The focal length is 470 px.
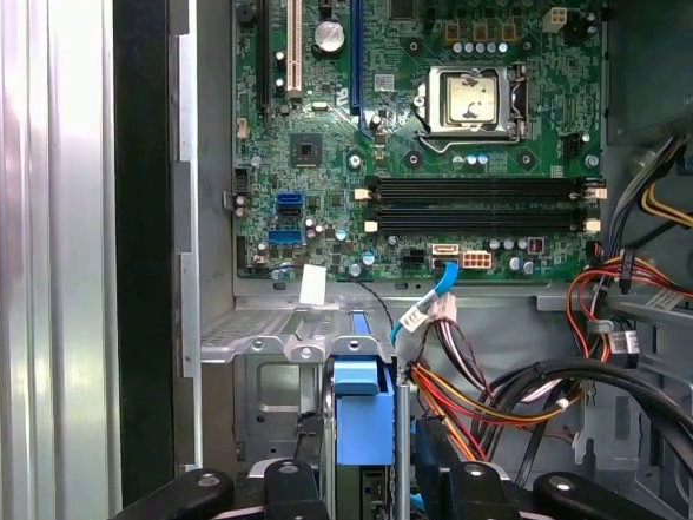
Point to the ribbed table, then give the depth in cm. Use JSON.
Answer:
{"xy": [53, 327], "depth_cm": 33.3}

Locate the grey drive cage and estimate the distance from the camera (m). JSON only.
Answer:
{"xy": [266, 387], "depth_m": 0.331}

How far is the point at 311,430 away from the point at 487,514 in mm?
58

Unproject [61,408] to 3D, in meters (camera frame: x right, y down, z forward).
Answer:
(-0.209, 0.109, 0.334)

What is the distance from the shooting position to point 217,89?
282 mm

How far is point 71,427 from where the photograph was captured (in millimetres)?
334

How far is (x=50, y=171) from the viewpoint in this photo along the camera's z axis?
33.1 cm

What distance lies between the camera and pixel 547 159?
1.032 ft

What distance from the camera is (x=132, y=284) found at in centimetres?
15.7

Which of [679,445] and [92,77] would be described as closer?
[679,445]

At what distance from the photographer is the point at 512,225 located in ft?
1.014

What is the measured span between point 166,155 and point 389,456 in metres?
0.135

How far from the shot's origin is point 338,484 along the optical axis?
175mm

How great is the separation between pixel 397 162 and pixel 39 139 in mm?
259

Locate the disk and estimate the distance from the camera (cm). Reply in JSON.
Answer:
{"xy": [358, 425], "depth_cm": 17.3}

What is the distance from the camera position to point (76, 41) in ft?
1.075

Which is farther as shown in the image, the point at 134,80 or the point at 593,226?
the point at 593,226

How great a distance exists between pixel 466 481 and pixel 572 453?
10.97 inches

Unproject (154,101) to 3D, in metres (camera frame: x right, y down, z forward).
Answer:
(-0.065, -0.054, 0.156)

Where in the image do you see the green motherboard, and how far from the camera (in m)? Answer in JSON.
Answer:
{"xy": [417, 137], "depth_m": 0.312}

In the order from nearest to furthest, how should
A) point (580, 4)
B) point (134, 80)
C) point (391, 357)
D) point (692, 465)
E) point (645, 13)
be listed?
1. point (134, 80)
2. point (391, 357)
3. point (692, 465)
4. point (645, 13)
5. point (580, 4)
